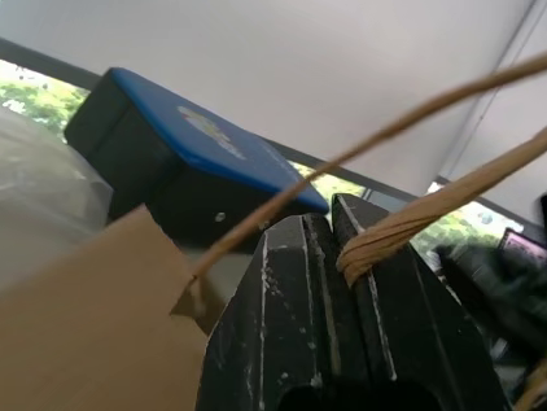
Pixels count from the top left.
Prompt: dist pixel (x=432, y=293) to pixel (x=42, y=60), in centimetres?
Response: 76.4 centimetres.

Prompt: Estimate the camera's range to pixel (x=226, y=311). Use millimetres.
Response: 69 millimetres.

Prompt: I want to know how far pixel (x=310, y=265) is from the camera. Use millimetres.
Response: 69 millimetres.

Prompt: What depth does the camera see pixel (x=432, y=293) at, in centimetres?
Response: 6.6 centimetres.

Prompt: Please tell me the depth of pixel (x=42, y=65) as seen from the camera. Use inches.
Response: 28.2 inches.

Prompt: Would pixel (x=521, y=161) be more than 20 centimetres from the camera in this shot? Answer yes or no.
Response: No.

